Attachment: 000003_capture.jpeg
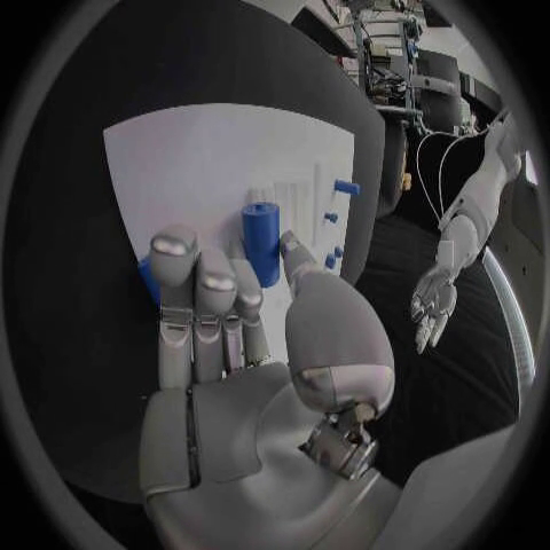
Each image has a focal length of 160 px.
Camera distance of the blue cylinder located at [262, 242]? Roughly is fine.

Roughly 12 cm.

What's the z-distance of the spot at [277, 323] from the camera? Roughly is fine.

The camera is 24 cm from the spot at [277, 323].

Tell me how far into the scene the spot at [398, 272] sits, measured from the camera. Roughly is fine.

I'd estimate 118 cm.

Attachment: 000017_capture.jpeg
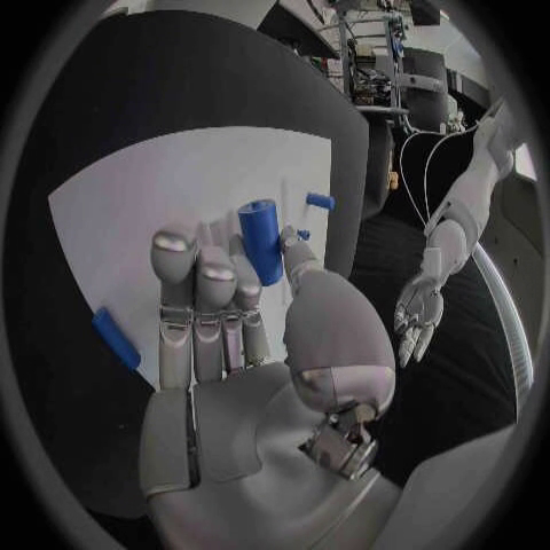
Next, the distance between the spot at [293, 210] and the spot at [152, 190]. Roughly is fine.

My estimate is 18 cm.

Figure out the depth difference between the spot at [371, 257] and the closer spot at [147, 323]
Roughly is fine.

Roughly 132 cm farther from the camera.

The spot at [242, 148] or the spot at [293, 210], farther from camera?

My answer is the spot at [293, 210].

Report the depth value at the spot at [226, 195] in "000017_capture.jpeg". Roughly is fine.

The camera is 13 cm from the spot at [226, 195] in "000017_capture.jpeg".

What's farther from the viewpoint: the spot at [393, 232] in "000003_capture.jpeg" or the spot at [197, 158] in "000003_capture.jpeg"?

The spot at [393, 232] in "000003_capture.jpeg" is deeper.

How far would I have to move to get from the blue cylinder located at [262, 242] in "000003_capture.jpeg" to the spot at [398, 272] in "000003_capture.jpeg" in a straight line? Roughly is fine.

About 163 cm, straight-line.

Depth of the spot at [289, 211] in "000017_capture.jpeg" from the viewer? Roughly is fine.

The depth is 21 cm.

